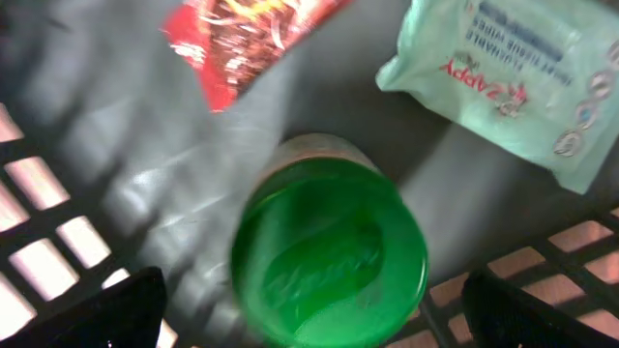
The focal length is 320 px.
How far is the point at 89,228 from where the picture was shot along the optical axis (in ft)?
0.539

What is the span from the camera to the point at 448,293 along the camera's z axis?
176 millimetres

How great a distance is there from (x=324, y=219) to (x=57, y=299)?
129 millimetres

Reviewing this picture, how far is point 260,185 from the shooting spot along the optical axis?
0.373 feet

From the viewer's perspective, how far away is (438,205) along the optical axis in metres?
0.184

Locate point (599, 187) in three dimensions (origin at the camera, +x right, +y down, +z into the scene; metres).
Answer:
(0.161, 0.007, 0.174)

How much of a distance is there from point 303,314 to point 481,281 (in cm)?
5.7

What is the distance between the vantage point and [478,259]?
186 millimetres

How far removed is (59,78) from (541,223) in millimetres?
276

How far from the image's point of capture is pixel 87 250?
158mm

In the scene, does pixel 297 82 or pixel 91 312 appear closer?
pixel 91 312

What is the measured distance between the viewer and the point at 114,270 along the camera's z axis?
0.551 ft

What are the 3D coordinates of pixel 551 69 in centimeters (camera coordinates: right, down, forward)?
(11.3, -5.0, 14.6)

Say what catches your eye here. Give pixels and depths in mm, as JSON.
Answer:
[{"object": "green-lidded container", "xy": [329, 252], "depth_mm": 101}, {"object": "red packet", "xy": [241, 38], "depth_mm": 142}, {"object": "pale green wipes pack", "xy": [513, 88], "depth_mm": 147}]

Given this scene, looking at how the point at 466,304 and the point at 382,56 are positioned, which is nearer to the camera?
the point at 466,304

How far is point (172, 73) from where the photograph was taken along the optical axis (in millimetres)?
162

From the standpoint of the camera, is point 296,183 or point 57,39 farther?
point 57,39

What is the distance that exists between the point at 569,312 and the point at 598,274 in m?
0.027
